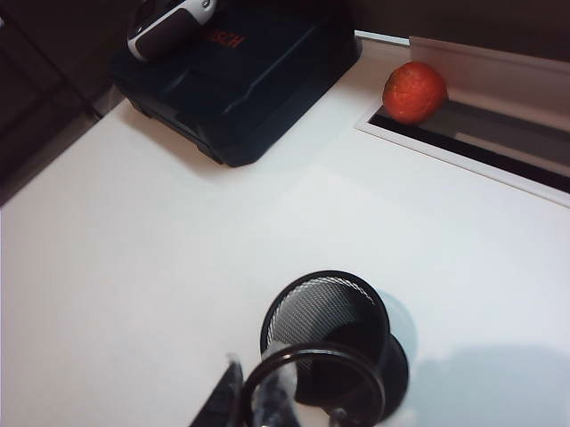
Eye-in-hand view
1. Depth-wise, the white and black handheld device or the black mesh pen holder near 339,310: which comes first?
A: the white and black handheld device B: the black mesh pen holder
B: the black mesh pen holder
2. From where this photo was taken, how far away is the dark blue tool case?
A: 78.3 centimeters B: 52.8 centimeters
B: 52.8 centimeters
